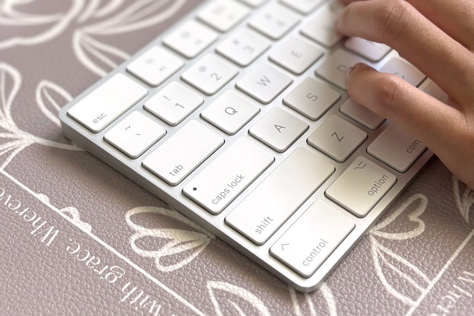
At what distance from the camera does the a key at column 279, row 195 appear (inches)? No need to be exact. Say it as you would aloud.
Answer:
fourteen inches
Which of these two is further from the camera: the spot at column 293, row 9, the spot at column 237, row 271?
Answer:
the spot at column 293, row 9
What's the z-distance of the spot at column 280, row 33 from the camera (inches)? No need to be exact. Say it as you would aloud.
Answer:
sixteen inches
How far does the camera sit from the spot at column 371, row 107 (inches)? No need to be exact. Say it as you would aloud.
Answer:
fifteen inches
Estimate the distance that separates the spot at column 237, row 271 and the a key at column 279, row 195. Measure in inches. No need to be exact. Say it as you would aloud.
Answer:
one inch
